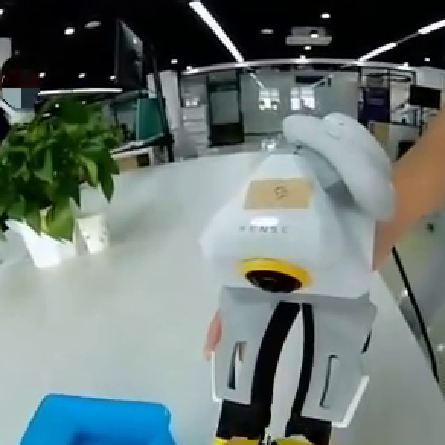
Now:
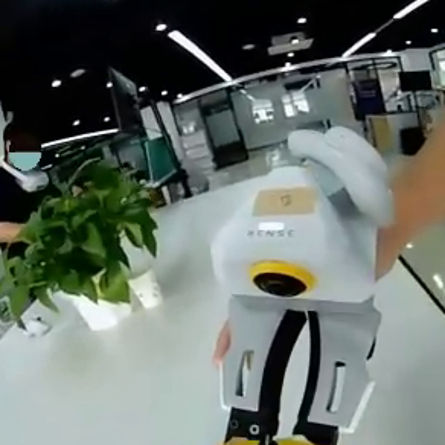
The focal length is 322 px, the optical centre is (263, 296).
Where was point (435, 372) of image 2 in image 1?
[369, 359]
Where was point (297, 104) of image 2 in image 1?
[304, 99]
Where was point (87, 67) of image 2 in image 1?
[103, 20]
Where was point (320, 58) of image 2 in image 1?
[336, 58]
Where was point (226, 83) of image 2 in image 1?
[237, 63]
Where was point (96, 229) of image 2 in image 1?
[52, 157]
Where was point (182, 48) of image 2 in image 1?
[200, 19]
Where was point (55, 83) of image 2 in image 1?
[68, 30]
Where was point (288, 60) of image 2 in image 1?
[304, 52]
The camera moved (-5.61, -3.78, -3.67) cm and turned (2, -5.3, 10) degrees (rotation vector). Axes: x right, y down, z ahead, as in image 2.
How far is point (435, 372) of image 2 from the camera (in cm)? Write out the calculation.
Same point in image 1: (369, 359)
Lens distortion: too large to triangulate
Depth ≈ 33.1 cm
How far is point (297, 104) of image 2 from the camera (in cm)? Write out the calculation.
Same point in image 1: (304, 99)
Lens distortion: too large to triangulate
Depth ≈ 489.4 cm
